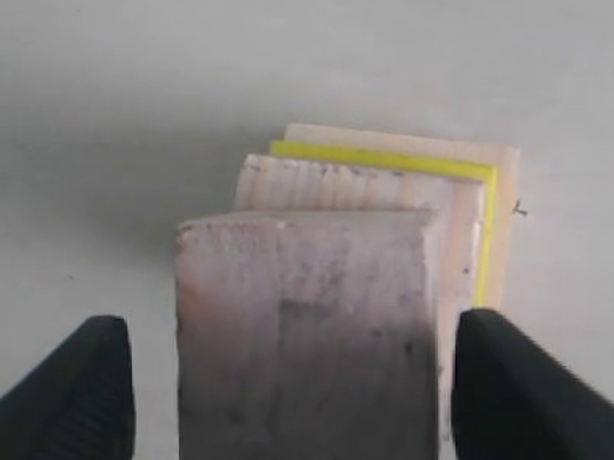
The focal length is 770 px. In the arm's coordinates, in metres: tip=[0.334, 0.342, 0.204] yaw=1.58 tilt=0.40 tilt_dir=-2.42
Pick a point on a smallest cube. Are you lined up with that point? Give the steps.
Smallest cube: pixel (308, 350)
Spot straight below the gripper: (293, 373)
Error right in the image ≈ 0.002 m
Error up in the image ≈ 0.004 m
Image right, in the arm's axes = (cos(yaw), sin(yaw)) = (cos(1.58), sin(1.58)) = (-0.009, 1.000)
Image up, in the arm's axes = (-sin(yaw), cos(yaw)) = (-1.000, -0.009)
Move = error right × image right + error up × image up = 0.002 × (-0.009, 1.000) + 0.004 × (-1.000, -0.009) = (-0.004, 0.002) m
New position = tip + move = (0.334, 0.342) + (-0.004, 0.002) = (0.330, 0.344) m
Distance to move = √((-0.004)² + 0.002²) = 0.004 m
Lined up (within 0.02 m)? 0.004 < 0.02, so yes
